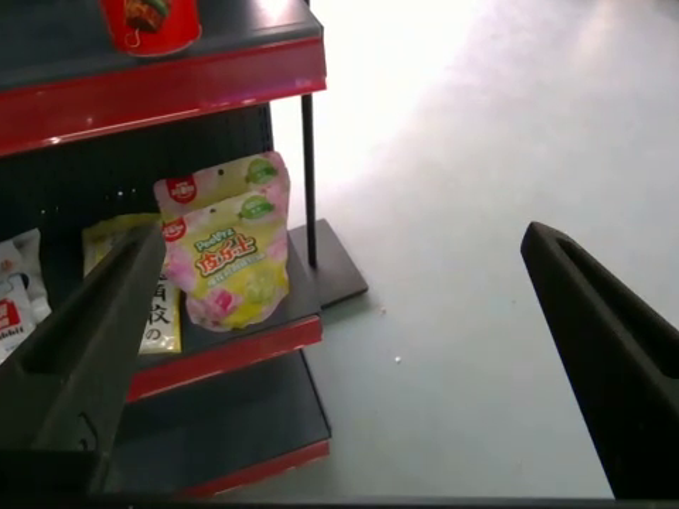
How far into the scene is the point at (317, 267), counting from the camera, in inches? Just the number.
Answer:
53.2
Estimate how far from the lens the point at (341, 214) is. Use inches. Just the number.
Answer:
60.3
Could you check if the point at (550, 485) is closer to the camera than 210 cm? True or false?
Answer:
True
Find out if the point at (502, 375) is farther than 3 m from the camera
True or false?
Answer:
False
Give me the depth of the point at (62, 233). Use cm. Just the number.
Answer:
76.5
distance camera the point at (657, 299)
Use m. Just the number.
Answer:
1.485
